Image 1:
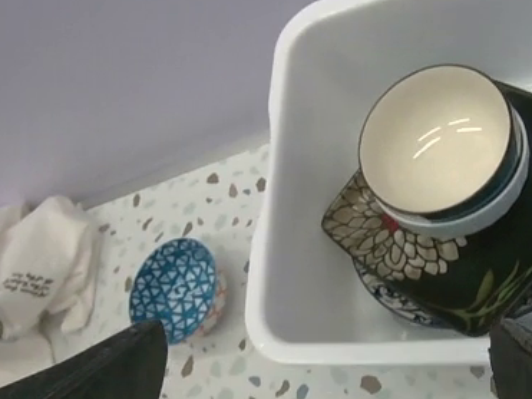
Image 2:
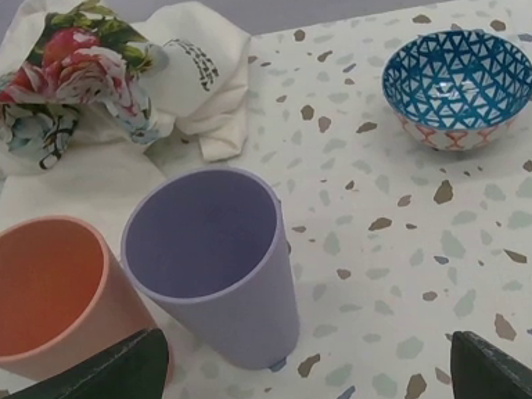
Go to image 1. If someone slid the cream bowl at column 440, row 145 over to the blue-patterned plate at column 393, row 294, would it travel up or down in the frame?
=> Down
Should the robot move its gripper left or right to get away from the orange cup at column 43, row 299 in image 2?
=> Right
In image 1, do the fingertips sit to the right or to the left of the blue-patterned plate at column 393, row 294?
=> Left
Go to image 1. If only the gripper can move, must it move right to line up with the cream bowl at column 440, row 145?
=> Yes
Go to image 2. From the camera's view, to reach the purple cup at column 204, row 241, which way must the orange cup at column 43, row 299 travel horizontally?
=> Right
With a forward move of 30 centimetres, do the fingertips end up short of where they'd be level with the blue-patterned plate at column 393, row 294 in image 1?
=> No
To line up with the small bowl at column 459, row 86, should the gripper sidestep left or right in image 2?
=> Right
